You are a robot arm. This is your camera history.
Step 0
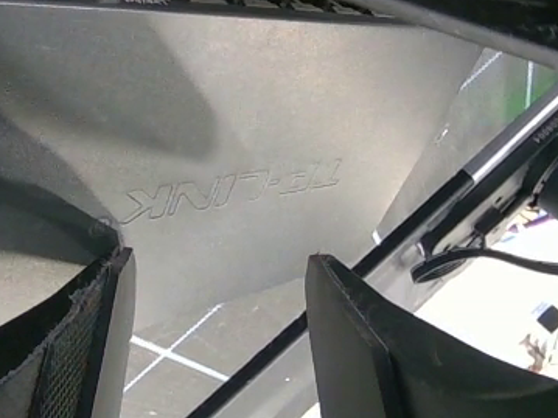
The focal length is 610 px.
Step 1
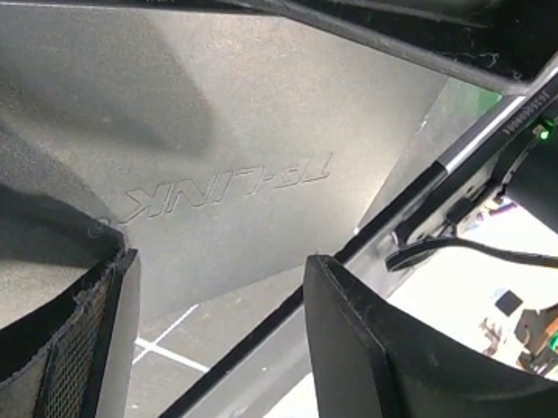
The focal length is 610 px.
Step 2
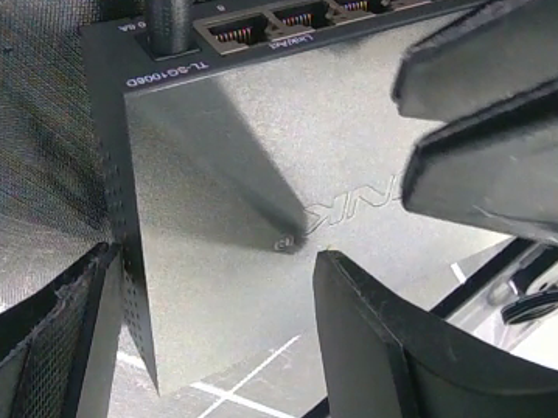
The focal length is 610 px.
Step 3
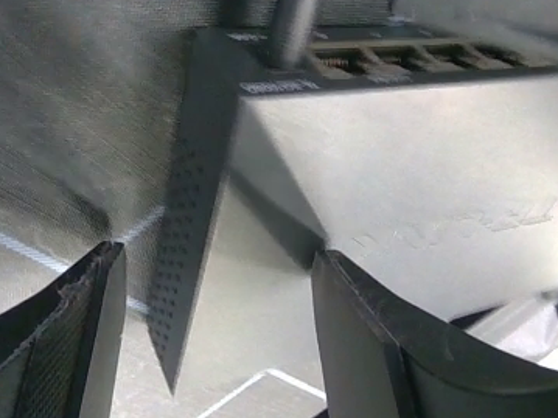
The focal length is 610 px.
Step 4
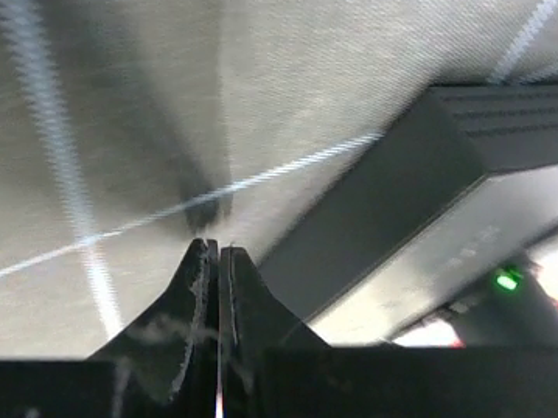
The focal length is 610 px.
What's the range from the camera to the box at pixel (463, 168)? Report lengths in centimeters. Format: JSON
{"value_cm": 13.1}

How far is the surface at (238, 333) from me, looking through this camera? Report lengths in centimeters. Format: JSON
{"value_cm": 9.1}

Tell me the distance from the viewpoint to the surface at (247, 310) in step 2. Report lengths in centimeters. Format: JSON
{"value_cm": 15.5}

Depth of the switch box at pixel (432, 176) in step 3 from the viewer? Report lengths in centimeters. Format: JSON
{"value_cm": 14.7}

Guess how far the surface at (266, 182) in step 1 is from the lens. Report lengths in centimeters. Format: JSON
{"value_cm": 17.0}

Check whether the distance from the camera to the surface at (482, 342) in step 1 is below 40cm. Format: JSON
{"value": false}

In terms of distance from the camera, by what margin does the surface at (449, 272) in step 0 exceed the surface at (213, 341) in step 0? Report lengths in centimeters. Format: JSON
{"value_cm": 11.9}

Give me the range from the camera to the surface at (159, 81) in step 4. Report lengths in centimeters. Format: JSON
{"value_cm": 8.9}

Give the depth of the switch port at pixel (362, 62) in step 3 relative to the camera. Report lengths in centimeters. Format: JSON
{"value_cm": 12.5}

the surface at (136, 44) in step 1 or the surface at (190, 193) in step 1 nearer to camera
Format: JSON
{"value": "surface at (136, 44) in step 1"}

